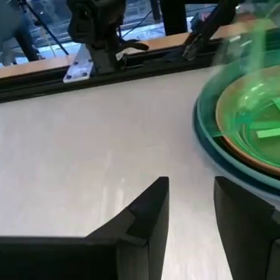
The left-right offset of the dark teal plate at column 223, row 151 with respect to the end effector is 4.4 cm to the right.
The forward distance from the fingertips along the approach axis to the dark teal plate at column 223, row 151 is 13.1 cm.
